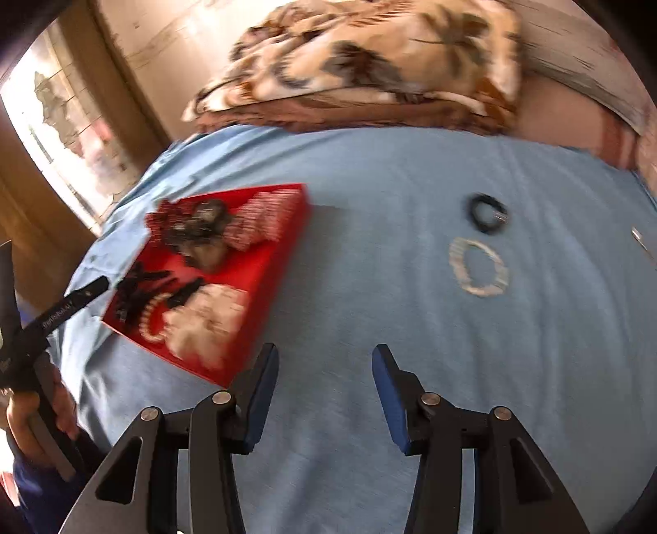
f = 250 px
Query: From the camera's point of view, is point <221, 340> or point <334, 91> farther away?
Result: point <334, 91>
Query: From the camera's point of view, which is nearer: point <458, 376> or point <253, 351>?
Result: point <458, 376>
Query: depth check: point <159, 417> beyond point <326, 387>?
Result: nope
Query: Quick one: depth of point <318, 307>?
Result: 226 millimetres
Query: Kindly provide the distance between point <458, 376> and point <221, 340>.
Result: 187 millimetres
